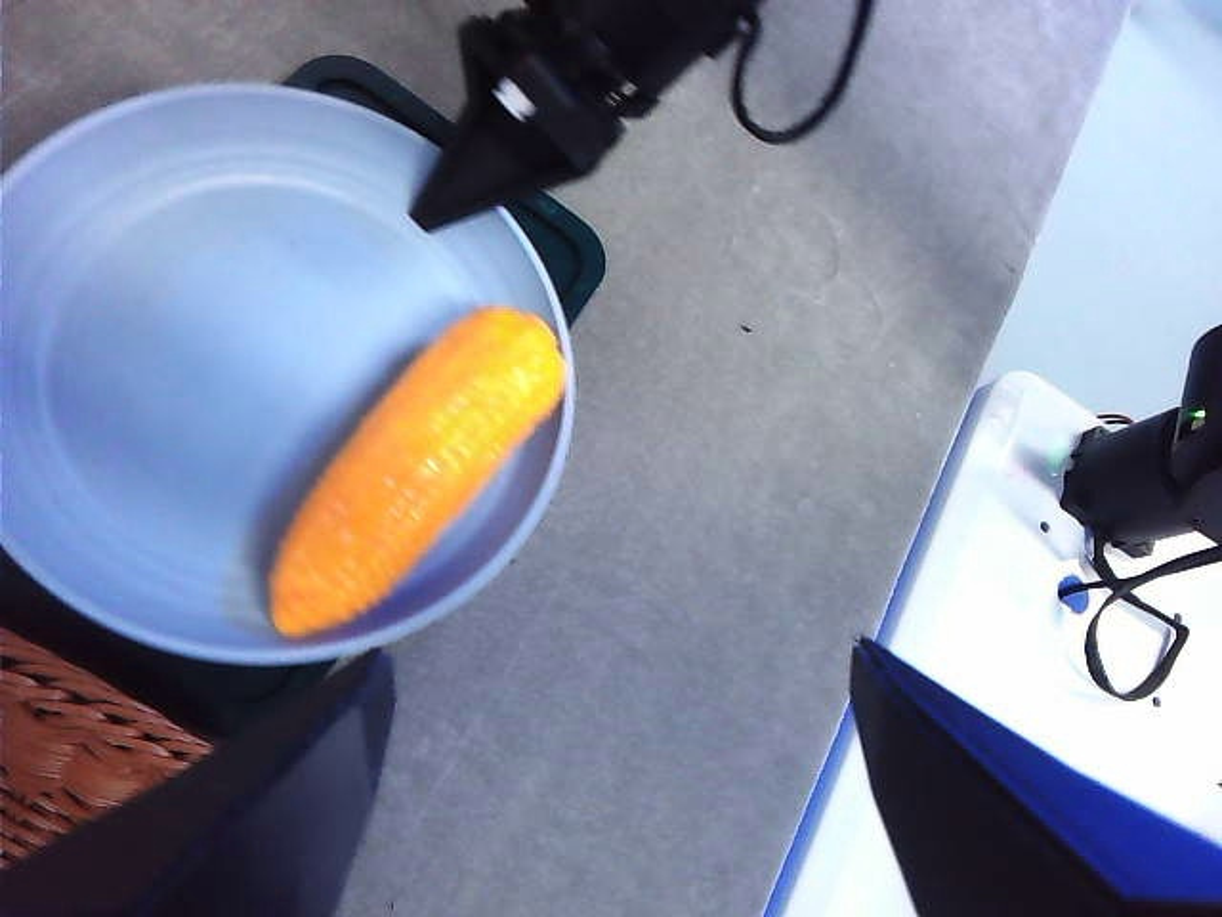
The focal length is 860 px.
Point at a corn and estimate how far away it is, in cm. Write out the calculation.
Location: (419, 470)
Edges: (271, 618), (543, 321)
Span in the image = sqrt((543 - 271)^2 + (618 - 321)^2) = 403 px
True span ≈ 14.2 cm
Distance from the camera = focal length * true span / span in the image = 860 * 14.2 / 403 = 30.3 cm
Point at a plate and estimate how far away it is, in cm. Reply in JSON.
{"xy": [174, 342], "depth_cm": 30.4}
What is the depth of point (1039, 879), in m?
0.08
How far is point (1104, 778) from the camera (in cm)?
43.7
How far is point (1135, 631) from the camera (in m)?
0.47
